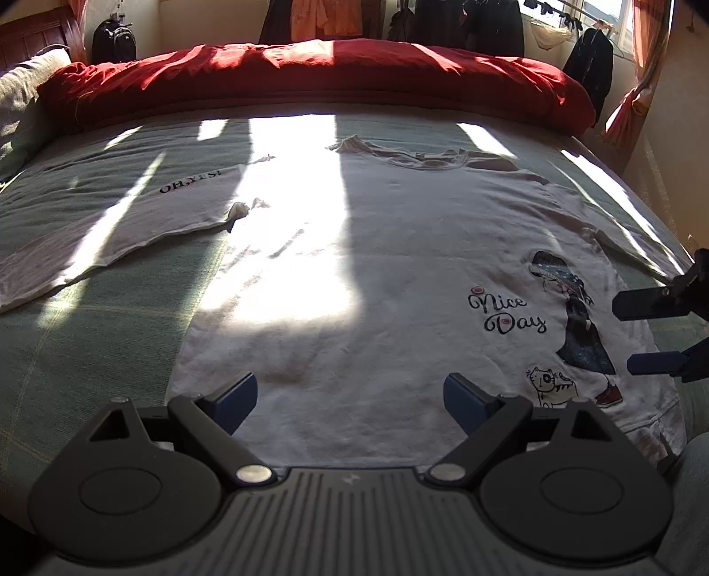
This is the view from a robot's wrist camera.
Now find how far the surface at (321, 414) is from the surface at (499, 128). Measure in m. Answer in JSON. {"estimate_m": 0.788}
What depth would a depth sensor at the camera report for the surface at (227, 264) in m? Answer in JSON. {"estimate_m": 0.279}
What's the camera depth reading for the surface at (503, 104) in m? Answer in JSON. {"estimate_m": 0.720}
Which is farther away in this picture, the surface at (499, 128) or the surface at (181, 300)? Answer in JSON. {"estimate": "surface at (499, 128)"}
